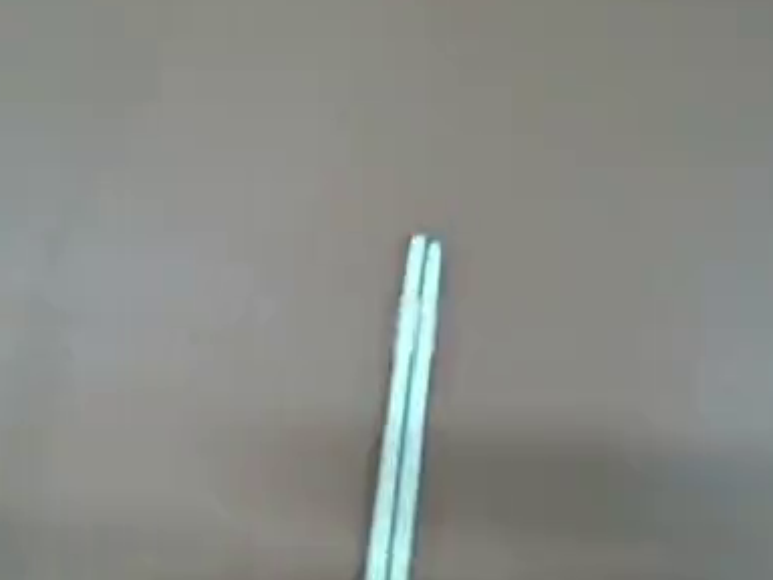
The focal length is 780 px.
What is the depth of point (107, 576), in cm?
25.3
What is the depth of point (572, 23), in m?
0.26
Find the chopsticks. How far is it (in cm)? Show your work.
Pixel: (391, 524)
Edge pixels: (366, 537), (414, 543)
Size in pixels = sqrt((414 - 366)**2 + (543 - 537)**2) = 48 px
Real size ~ 1.6 cm
Distance = focal length * real size / size in pixels = 780 * 1.6 / 48 = 26.0 cm
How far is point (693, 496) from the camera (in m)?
0.26
